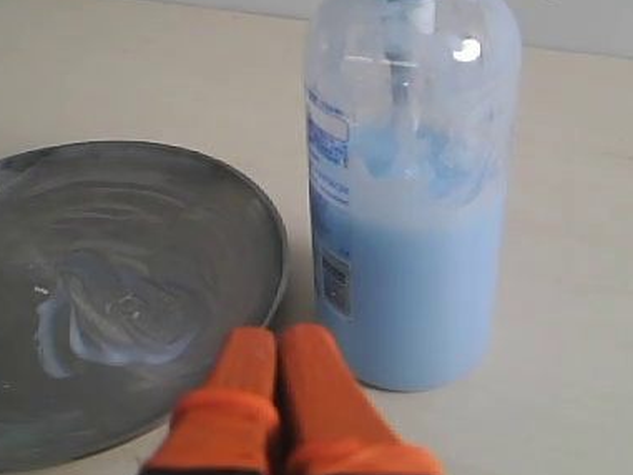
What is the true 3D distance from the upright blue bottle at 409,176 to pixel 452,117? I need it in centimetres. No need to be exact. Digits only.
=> 3
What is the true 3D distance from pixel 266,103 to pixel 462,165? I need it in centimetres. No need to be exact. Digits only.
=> 33
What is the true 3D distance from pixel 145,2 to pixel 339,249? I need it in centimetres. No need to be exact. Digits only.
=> 52
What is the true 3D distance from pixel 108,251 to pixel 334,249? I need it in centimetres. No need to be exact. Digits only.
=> 18
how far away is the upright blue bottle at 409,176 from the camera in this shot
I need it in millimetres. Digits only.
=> 324
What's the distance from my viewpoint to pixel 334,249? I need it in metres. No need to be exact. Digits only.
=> 0.37
